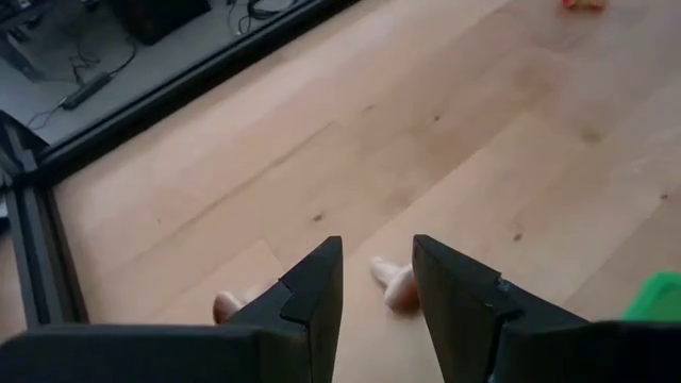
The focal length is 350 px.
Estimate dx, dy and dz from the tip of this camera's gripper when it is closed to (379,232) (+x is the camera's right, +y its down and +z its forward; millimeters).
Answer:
(12, 4, 101)

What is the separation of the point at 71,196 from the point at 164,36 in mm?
2398

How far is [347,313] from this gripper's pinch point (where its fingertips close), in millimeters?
92

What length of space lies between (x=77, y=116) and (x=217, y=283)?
2269mm

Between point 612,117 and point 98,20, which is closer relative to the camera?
point 612,117

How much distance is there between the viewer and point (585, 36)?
10.59 inches

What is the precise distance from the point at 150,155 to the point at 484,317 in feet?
0.956

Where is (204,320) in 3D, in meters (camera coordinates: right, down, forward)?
(-0.081, 0.073, 0.200)

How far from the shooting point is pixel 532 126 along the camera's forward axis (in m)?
0.233

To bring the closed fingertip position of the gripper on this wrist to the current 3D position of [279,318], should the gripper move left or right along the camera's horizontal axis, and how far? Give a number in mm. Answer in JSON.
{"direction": "left", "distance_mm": 21}

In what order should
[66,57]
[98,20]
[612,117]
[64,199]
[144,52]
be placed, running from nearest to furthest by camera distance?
1. [612,117]
2. [64,199]
3. [144,52]
4. [66,57]
5. [98,20]

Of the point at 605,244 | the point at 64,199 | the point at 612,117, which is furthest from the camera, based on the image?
the point at 64,199

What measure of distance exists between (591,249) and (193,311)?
0.228 m

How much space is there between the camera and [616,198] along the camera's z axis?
19.7 centimetres

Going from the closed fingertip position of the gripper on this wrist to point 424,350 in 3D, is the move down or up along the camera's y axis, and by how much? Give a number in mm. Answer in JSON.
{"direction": "down", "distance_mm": 59}

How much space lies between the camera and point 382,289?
0.193 m

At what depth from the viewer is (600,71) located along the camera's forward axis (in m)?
0.248

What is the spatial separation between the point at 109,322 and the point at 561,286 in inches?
10.32

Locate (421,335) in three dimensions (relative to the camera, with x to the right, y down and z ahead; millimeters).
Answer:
(40, 72, 177)

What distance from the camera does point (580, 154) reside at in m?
0.215

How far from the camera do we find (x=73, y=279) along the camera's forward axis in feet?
0.741

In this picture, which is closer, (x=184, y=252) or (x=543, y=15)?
(x=184, y=252)

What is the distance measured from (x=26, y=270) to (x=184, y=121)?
0.152m

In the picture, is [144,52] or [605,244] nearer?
[605,244]

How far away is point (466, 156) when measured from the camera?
229 mm

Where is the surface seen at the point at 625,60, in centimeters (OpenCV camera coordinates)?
(20.7, -9.9, 25.0)

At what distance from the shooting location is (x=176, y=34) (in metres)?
2.186
